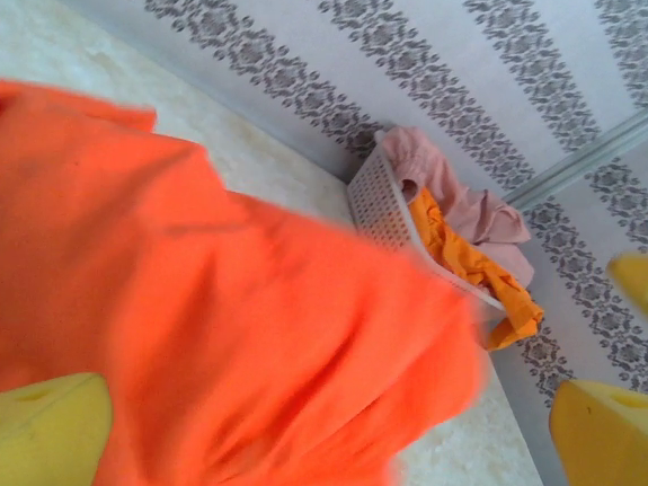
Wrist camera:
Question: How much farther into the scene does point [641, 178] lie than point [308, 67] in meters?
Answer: 0.197 meters

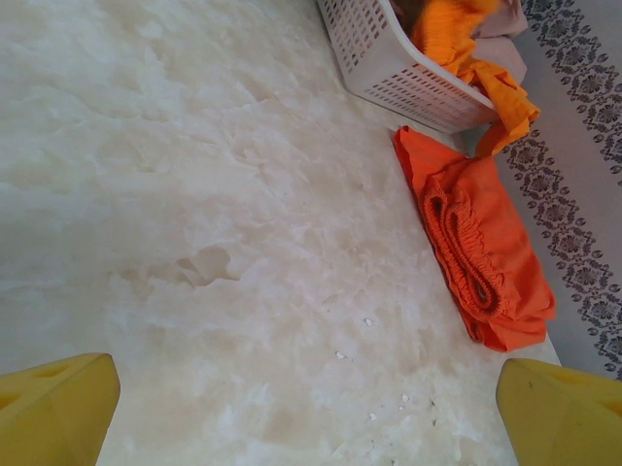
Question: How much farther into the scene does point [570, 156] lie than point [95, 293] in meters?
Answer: 0.452 meters

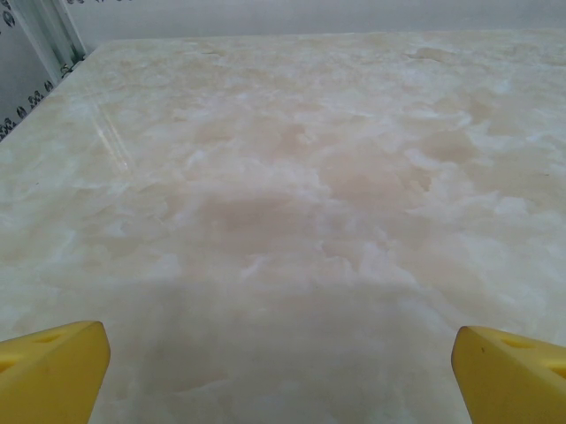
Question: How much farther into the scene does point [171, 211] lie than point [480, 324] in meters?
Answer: 0.061 meters

